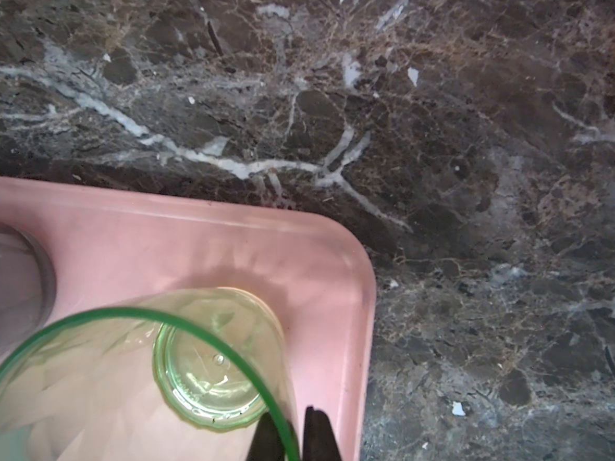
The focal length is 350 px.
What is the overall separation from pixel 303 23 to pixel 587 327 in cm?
20.1

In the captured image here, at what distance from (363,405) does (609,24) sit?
210 millimetres

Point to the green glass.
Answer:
[118,394]

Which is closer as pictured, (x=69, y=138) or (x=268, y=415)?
(x=268, y=415)

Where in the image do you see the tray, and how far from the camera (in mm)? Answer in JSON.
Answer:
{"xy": [172, 231], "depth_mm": 169}

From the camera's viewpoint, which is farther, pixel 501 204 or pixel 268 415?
pixel 501 204

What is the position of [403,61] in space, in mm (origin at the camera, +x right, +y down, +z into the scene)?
(47, -78, 177)

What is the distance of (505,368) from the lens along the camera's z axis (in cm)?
18.4

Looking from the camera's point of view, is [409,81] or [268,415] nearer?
[268,415]

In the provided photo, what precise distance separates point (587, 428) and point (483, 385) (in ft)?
0.19

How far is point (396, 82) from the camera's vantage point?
0.580 ft

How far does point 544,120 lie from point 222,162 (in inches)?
6.33

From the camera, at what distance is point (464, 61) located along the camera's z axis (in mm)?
178

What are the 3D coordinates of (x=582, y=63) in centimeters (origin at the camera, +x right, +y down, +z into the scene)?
(13.4, -7.7, 18.0)

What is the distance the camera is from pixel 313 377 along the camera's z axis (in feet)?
0.58

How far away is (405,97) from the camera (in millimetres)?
177

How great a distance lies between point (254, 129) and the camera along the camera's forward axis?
175 millimetres

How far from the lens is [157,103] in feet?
0.56

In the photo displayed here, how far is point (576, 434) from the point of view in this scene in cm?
18.7
